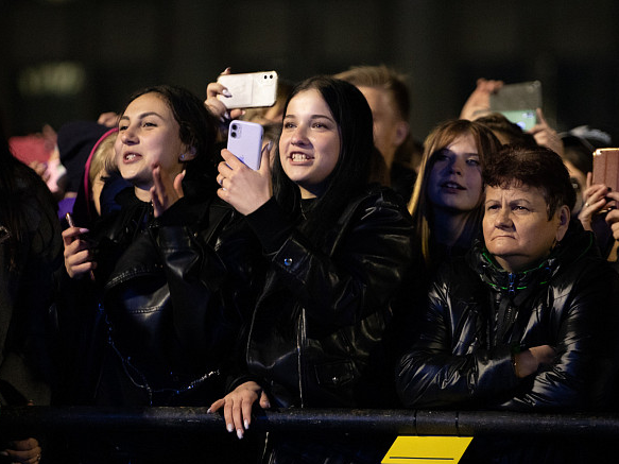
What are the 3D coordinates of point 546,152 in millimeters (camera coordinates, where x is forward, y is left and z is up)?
(6385, -771, 259)

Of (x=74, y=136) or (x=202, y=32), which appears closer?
(x=74, y=136)

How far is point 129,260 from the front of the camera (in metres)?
6.45

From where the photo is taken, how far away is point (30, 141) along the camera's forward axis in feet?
45.9

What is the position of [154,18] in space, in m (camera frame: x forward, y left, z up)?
(34.42, 2.72, 3.74)

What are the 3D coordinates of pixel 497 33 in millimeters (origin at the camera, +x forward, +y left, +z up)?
(32571, -3122, 3299)

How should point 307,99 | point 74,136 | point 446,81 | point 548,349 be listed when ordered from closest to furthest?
point 548,349 < point 307,99 < point 74,136 < point 446,81

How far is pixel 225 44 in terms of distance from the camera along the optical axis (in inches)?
1341

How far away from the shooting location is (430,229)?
769cm

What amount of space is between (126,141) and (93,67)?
1088 inches

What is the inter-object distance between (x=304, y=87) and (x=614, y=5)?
24989mm

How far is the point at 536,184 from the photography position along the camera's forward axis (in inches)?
246

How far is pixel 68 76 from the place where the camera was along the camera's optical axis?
3409 cm

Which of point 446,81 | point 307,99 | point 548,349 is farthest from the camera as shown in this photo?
point 446,81

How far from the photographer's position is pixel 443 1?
3236 cm

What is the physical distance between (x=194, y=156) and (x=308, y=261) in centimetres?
170

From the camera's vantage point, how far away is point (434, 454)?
5.38 metres

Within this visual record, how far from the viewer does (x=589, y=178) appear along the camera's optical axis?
757 centimetres

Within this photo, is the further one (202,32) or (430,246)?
(202,32)

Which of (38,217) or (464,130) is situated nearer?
(38,217)

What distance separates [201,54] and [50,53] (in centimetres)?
269

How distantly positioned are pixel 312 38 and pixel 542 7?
13.5ft

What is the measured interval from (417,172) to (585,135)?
9.89 ft
